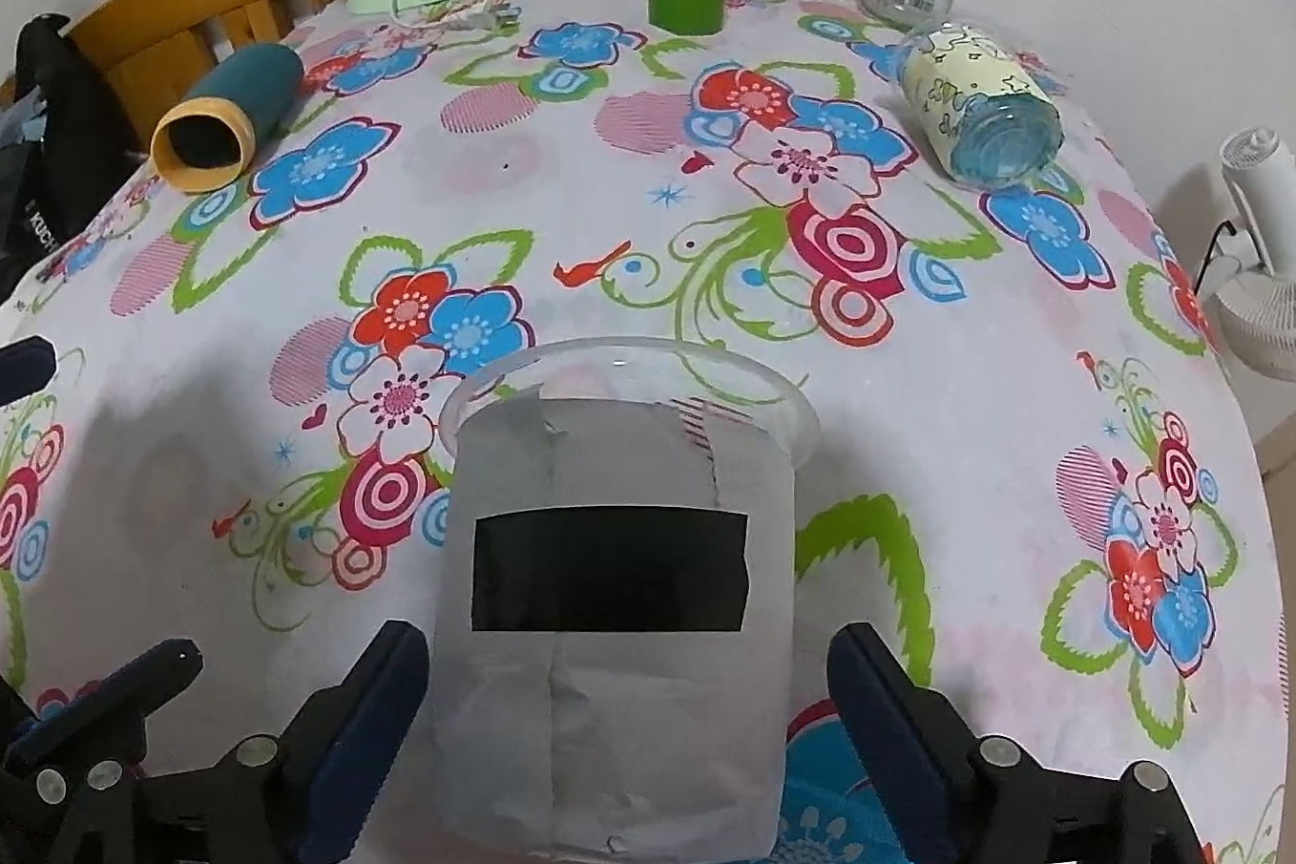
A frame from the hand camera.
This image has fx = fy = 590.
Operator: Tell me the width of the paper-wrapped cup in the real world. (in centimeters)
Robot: 5.7 cm.
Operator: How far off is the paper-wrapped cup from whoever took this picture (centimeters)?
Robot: 7.9 cm.
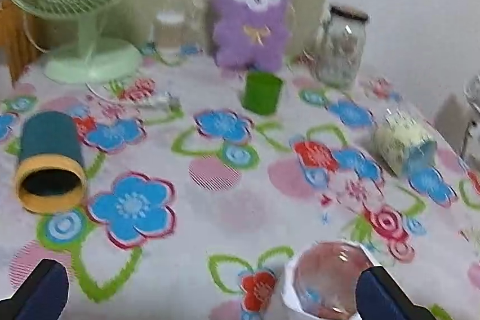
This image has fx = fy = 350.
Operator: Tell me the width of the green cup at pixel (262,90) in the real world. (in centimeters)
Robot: 4.9 cm.
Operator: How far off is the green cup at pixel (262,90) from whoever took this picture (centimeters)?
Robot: 44.7 cm.
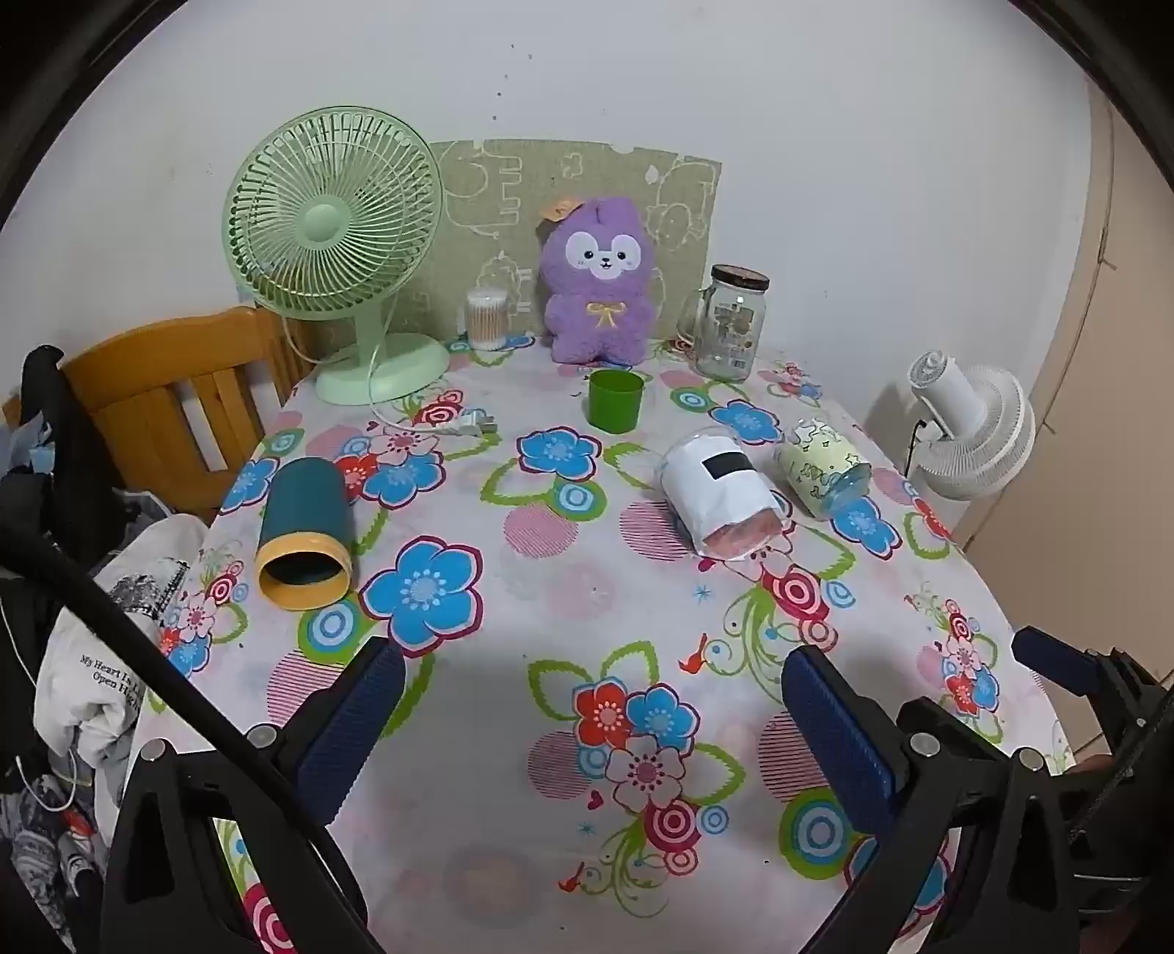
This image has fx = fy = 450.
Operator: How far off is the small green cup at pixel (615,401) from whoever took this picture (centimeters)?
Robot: 40.1 cm.
